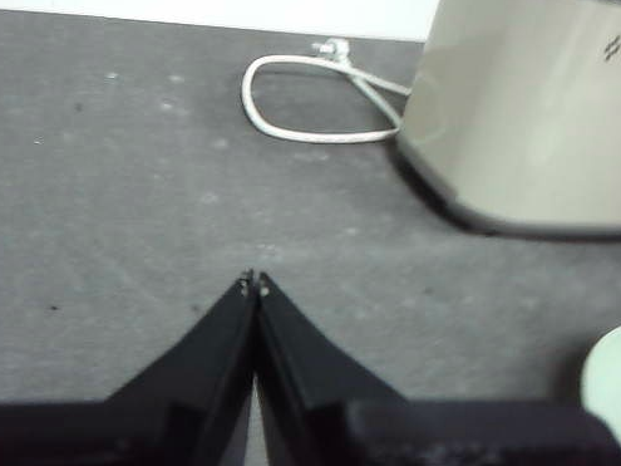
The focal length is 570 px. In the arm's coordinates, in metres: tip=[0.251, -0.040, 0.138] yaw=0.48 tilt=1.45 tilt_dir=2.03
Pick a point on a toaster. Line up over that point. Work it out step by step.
Toaster: pixel (527, 88)
Where the gripper would land: below the picture
Gap right in the picture ≈ 0.170 m
Gap up in the picture ≈ 0.233 m
Picture right, in the arm's axes = (cos(yaw), sin(yaw)) = (cos(0.48), sin(0.48)) = (0.887, 0.462)
Picture up, in the arm's axes = (-sin(yaw), cos(yaw)) = (-0.462, 0.887)
Move = gap right · picture right + gap up · picture up = 0.170 · (0.887, 0.462) + 0.233 · (-0.462, 0.887) = (0.043, 0.285) m
Goal = tip + move = (0.251, -0.040) + (0.043, 0.285) = (0.294, 0.245) m
Length of the move = √(0.043² + 0.285²) = 0.288 m
Lined up to begin with (within 0.02 m)? 0.288 ≥ 0.02, so no
